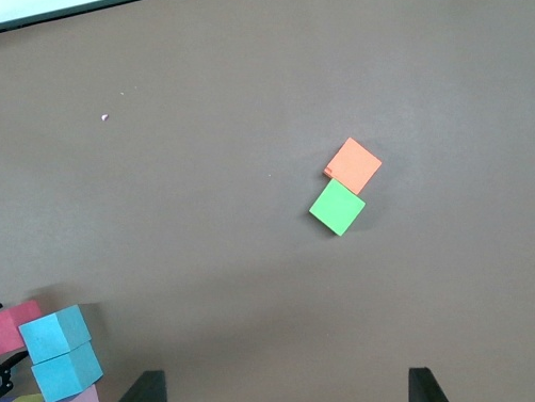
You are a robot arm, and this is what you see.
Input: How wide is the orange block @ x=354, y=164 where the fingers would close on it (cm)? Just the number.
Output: 5.7
